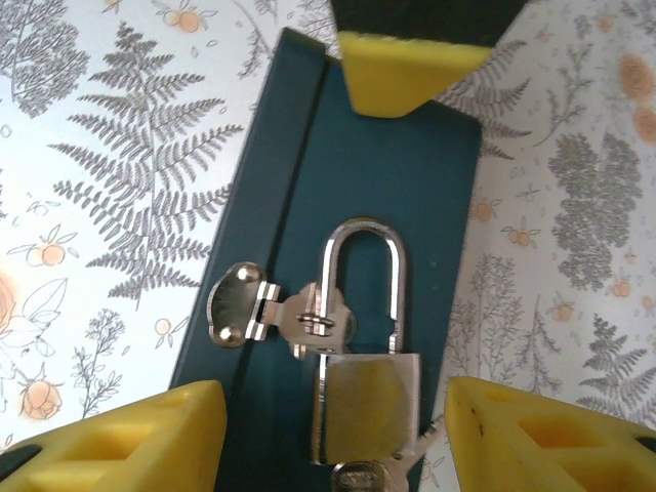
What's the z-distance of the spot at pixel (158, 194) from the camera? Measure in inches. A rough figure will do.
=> 9 inches
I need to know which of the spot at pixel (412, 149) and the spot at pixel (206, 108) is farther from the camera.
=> the spot at pixel (206, 108)
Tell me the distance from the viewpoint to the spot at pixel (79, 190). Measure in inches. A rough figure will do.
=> 8 inches
